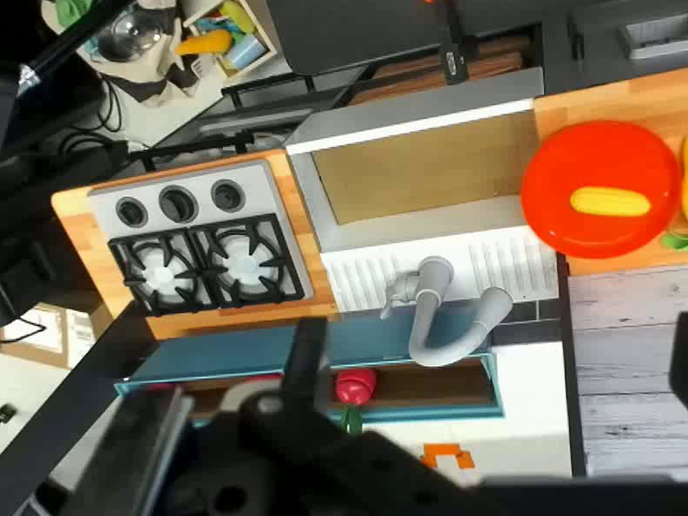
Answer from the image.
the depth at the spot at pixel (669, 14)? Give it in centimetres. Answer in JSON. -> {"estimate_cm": 83.9}
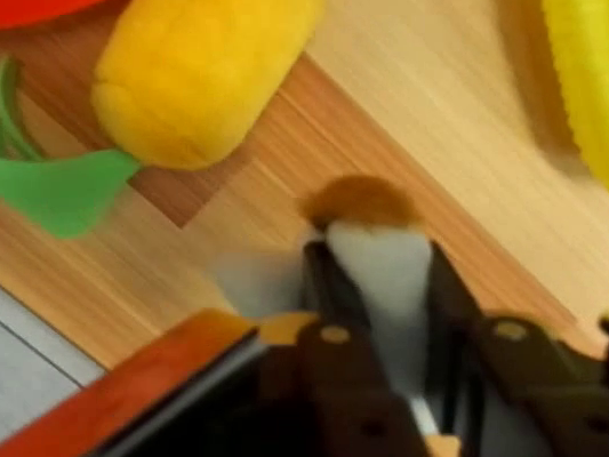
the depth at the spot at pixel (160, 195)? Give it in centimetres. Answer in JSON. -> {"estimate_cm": 23.6}
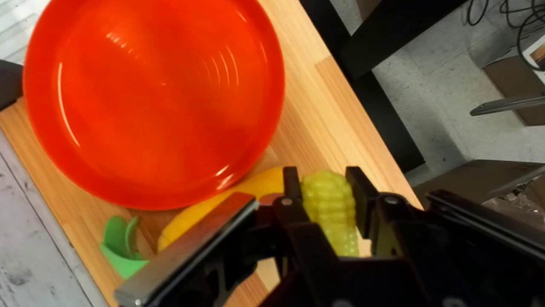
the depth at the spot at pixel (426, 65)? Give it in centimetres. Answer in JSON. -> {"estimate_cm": 85.3}
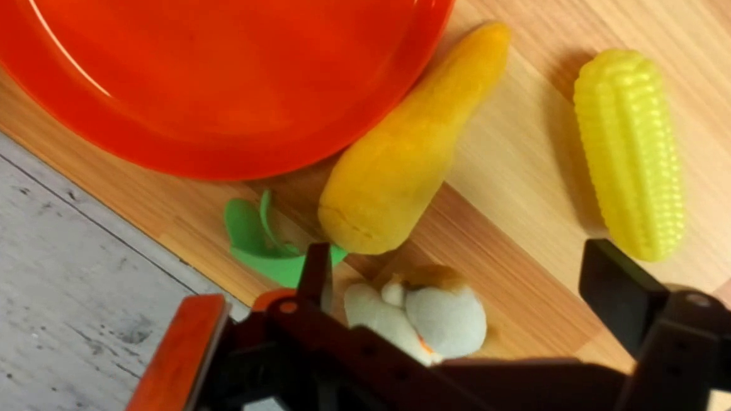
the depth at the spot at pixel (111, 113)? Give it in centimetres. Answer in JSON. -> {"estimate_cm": 19.7}
